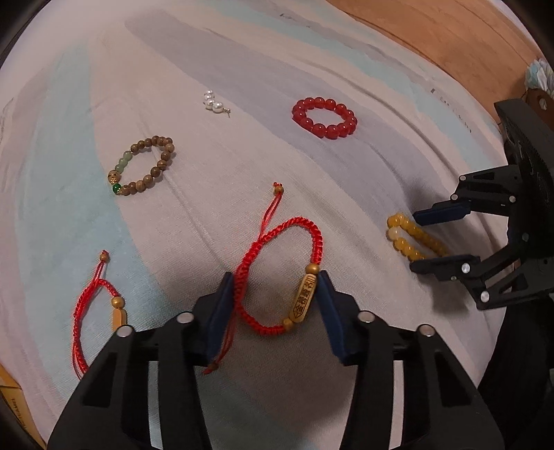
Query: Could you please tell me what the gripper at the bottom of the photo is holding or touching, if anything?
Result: It seems to be at a red cord bracelet.
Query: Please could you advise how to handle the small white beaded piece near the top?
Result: Pinch it gently, as it's small.
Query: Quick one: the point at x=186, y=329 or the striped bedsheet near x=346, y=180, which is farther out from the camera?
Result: the striped bedsheet near x=346, y=180
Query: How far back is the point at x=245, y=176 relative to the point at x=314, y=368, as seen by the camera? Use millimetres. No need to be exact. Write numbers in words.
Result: forty-eight millimetres
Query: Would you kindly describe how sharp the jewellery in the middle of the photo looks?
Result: Fairly sharp and clear.
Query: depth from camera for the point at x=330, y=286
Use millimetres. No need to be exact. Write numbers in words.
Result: one hundred two millimetres
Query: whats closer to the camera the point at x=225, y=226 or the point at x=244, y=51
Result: the point at x=225, y=226
